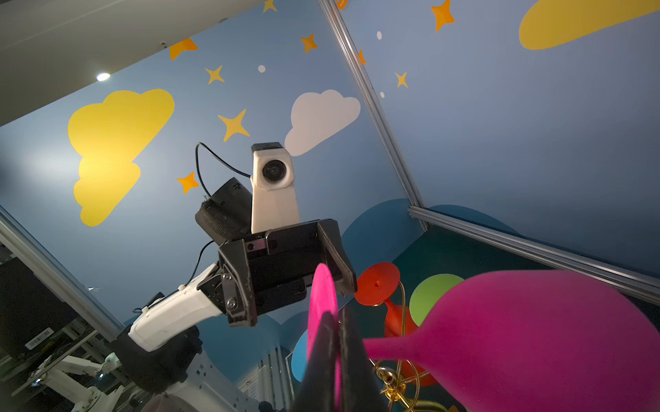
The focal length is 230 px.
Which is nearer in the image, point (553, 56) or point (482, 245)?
point (553, 56)

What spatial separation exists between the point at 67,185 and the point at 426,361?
887mm

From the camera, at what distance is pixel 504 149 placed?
525 millimetres

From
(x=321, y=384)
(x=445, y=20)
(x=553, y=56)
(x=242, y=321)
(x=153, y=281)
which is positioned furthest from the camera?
(x=153, y=281)

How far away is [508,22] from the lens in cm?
39.6

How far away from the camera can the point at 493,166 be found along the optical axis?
0.573 m

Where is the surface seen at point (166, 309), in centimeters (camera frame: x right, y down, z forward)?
(-25.9, 17.7, 36.1)

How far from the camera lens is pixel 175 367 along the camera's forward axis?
0.392 m

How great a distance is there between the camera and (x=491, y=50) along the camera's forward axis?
1.447 feet

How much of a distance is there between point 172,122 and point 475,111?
2.622ft

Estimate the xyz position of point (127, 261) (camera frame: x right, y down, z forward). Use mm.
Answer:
(-589, 197, 666)

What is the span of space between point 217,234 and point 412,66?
0.605 meters

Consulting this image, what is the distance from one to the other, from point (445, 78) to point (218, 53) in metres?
0.633

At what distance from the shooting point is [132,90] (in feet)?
2.056

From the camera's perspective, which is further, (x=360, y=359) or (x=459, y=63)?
(x=459, y=63)

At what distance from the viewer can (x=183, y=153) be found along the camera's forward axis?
2.235 ft

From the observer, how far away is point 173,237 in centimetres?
69.7

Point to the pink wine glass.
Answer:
(535, 339)
